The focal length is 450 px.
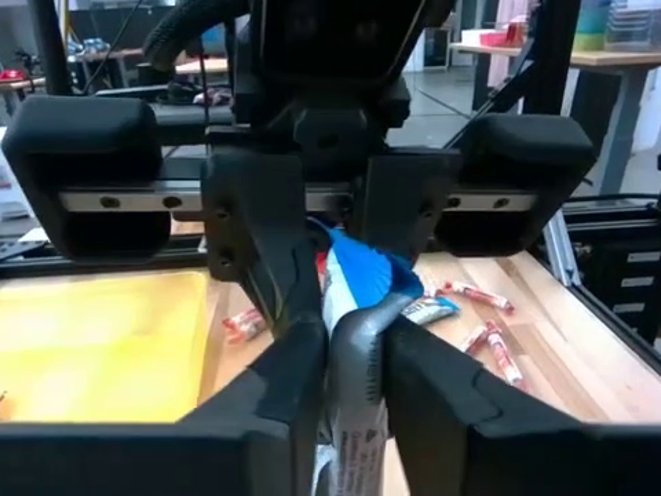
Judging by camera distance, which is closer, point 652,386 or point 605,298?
point 652,386

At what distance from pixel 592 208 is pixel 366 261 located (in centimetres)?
68.6

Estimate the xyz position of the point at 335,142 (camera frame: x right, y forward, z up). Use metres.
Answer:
(0.001, 0.153, 0.036)

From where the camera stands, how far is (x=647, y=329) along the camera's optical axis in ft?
2.249

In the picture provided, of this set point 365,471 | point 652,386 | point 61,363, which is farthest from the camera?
point 61,363

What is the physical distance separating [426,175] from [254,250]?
5.9cm

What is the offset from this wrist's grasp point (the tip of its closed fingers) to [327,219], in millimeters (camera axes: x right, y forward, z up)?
(-7, 55, 30)

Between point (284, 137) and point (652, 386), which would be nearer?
point (284, 137)

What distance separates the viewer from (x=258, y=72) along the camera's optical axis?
5.85 inches

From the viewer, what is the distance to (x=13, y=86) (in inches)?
162.25

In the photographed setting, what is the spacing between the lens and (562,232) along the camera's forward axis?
55.7cm

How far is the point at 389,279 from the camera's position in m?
0.102

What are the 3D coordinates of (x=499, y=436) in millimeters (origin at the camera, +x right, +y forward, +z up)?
(19, 51, -21)

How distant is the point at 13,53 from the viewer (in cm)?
437.0

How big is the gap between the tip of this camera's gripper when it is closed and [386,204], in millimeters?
50

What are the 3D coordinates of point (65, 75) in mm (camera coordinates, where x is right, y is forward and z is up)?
(-550, 897, 359)

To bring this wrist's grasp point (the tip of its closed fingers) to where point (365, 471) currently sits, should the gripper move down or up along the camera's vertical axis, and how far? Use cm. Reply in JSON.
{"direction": "down", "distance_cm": 3.0}

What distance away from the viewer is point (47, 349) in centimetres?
44.3

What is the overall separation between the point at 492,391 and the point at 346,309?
0.115 feet

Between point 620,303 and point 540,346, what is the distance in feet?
1.061

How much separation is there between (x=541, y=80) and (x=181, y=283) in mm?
468

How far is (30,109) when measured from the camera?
0.411 feet

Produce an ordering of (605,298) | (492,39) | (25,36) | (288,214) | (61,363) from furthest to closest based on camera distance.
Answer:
(25,36) → (492,39) → (605,298) → (61,363) → (288,214)

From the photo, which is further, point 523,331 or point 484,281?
point 484,281

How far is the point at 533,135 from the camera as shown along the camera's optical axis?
0.149m

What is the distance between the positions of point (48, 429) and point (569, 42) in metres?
0.609

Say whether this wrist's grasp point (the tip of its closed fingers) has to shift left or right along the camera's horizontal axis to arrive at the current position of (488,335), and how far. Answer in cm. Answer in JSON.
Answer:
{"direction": "right", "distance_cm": 14.6}
